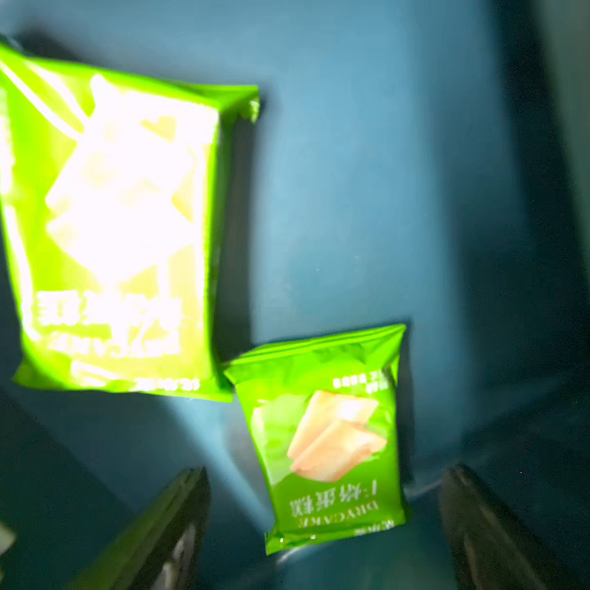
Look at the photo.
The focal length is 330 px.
What's the approach distance from the fingertips to the green packet at pixel (110, 146)? Use cm.
3.0 centimeters.
Say the move that gets the fingers lined up with the green packet at pixel (110, 146). Use cm.
5.7 centimeters left; 8.1 centimeters up.
